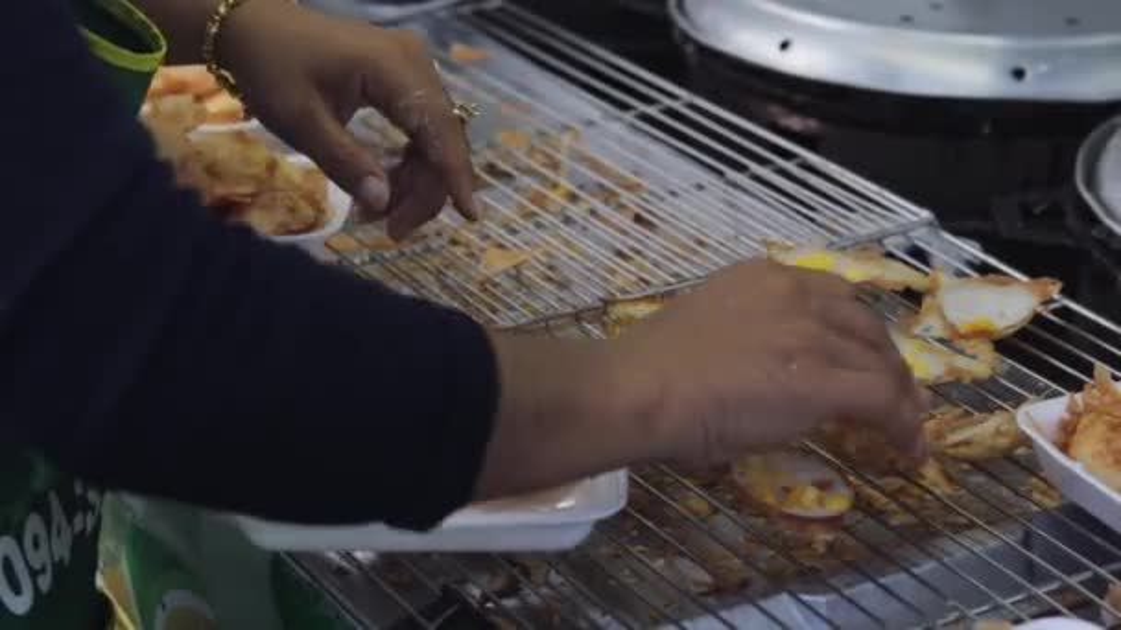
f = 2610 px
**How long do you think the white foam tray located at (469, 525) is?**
about 0.2 m

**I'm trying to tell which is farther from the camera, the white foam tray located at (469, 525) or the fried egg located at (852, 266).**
the fried egg

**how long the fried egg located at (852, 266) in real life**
about 0.1 m

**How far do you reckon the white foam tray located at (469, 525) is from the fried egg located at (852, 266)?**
about 0.4 m

